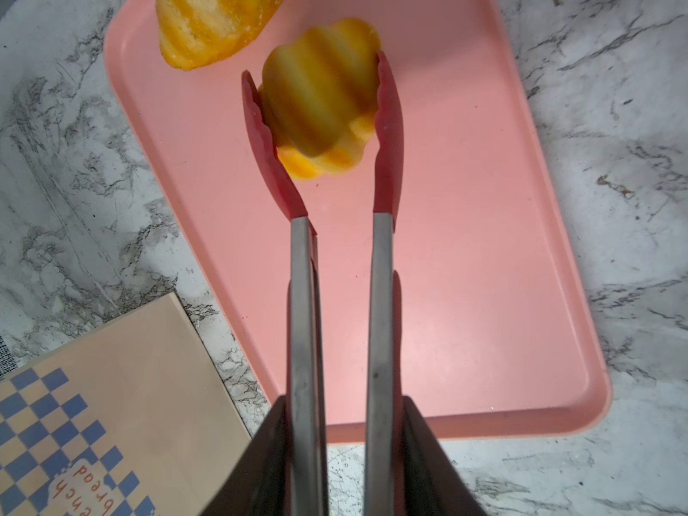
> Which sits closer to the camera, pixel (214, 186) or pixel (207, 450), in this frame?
pixel (214, 186)
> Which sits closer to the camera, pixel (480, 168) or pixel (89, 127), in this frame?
pixel (480, 168)
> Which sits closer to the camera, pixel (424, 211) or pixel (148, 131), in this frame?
pixel (424, 211)
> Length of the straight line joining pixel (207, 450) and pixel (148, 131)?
28.9 cm
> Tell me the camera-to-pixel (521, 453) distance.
22.3 cm
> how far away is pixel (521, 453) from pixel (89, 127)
47.3 cm
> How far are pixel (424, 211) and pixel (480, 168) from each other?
4.1 cm
